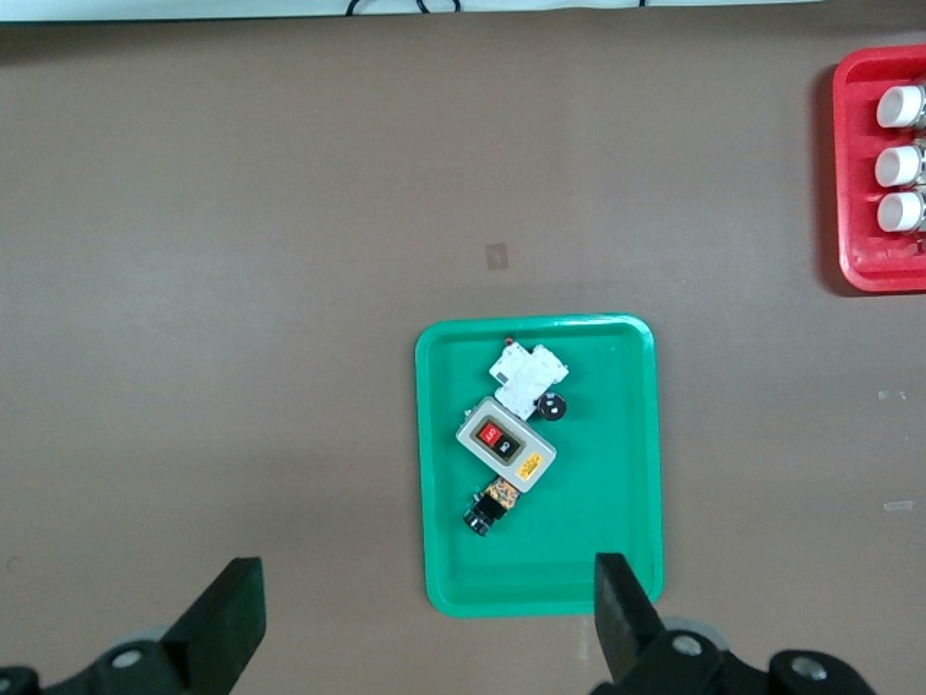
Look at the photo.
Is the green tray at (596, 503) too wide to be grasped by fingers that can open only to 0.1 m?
Yes.
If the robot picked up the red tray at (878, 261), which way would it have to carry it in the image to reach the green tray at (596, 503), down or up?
down
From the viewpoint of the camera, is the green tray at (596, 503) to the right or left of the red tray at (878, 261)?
left
